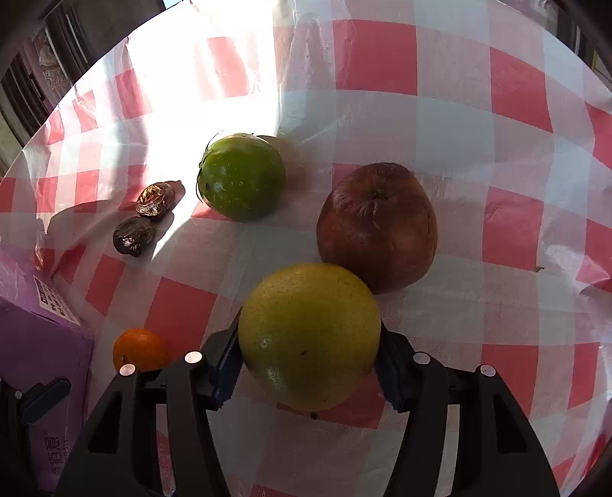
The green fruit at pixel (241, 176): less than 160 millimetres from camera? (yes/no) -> yes
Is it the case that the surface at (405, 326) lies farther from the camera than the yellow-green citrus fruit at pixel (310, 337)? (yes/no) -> yes
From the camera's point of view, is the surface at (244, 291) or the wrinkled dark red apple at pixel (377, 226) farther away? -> the surface at (244, 291)
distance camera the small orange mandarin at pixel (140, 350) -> 9.9 centimetres
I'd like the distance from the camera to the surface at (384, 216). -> 8.8 centimetres
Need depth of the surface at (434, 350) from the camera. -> 10.7 centimetres
